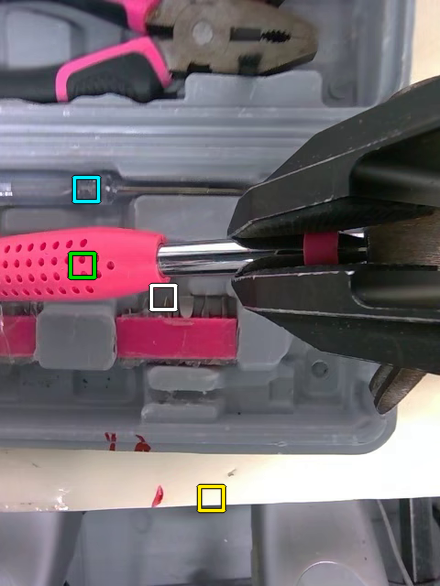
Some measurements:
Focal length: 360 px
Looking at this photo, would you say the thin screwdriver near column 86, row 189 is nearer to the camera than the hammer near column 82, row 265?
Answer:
no
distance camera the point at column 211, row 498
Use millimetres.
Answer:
Depth: 156 mm.
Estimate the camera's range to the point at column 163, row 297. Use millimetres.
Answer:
Around 137 mm.
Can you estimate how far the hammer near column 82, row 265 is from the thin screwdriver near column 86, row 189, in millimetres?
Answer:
41 mm
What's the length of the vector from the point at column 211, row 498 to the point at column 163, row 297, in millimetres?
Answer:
approx 92 mm
